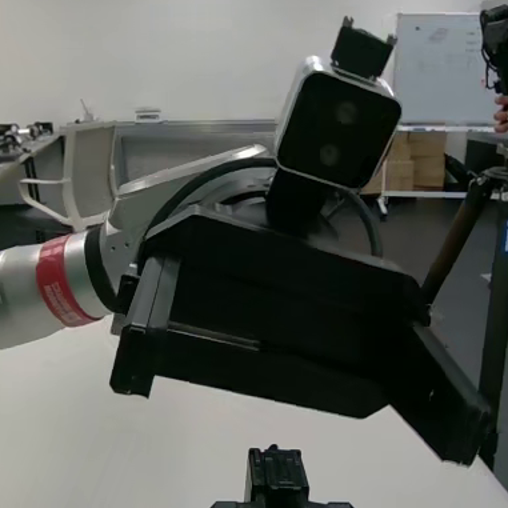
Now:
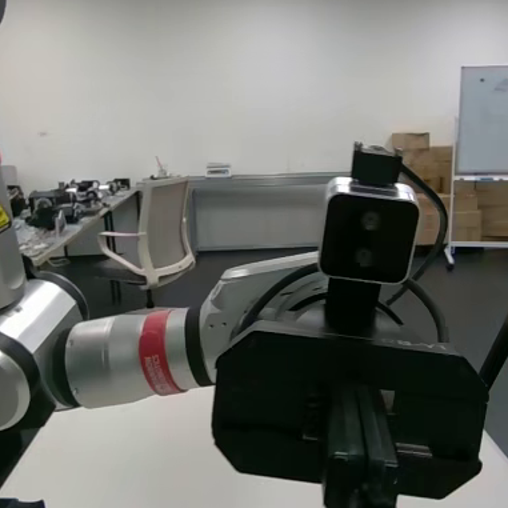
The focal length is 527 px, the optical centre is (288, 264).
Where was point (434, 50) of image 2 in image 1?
out of view
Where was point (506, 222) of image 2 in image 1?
[436, 172]
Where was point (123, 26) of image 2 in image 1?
out of view
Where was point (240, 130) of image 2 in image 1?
[171, 72]
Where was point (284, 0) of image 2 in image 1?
out of view
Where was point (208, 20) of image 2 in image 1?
out of view
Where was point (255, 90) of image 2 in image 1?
[186, 29]
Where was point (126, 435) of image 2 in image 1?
[48, 388]
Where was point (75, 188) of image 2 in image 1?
out of view
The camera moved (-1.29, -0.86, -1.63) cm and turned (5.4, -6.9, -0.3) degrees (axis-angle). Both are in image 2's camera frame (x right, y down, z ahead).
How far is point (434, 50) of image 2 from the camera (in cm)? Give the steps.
Match in image 1: out of view, so can't triangulate
Estimated depth ≈ 479.3 cm
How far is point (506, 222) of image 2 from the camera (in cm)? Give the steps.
Match in image 1: (436, 172)
Lens distortion: small
Corrected for the turn = (436, 172) rotated by (-5.4, 6.9, 0.3) degrees = (505, 221)
Shift in x = 505 - 506 = -1 px, too small to triangulate
Estimated depth ≈ 476.1 cm
